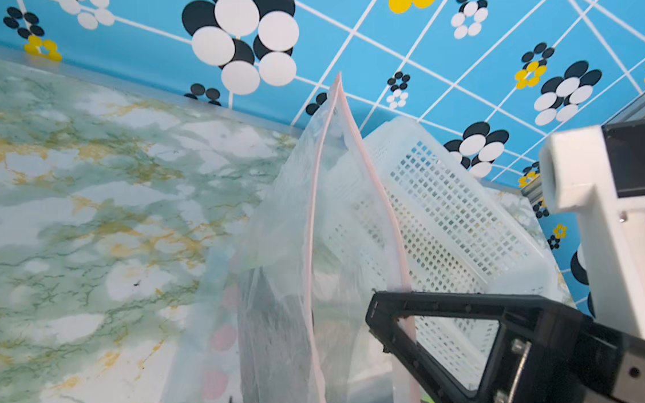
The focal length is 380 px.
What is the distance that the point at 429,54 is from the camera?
0.595 metres

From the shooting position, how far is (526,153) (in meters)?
0.828

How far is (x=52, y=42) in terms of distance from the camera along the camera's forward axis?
20.56 inches

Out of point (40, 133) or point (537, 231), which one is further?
point (537, 231)

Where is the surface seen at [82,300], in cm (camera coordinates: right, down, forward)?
(-22.9, 9.0, 38.5)

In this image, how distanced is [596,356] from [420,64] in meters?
0.549

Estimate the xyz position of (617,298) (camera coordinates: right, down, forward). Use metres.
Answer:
(0.115, 0.035, 0.141)

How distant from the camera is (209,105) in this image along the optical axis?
592mm

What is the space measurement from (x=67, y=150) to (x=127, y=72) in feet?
0.515

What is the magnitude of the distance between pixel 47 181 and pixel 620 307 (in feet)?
1.648

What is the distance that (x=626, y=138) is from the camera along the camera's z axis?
0.148 metres

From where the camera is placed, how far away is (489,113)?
28.14 inches

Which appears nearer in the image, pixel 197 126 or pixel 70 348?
pixel 70 348

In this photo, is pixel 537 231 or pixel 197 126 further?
pixel 537 231

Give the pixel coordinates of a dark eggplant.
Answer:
[277, 366]

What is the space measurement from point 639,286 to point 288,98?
55.7cm

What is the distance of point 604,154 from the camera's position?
5.92 inches

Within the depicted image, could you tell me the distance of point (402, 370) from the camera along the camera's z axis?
187 millimetres
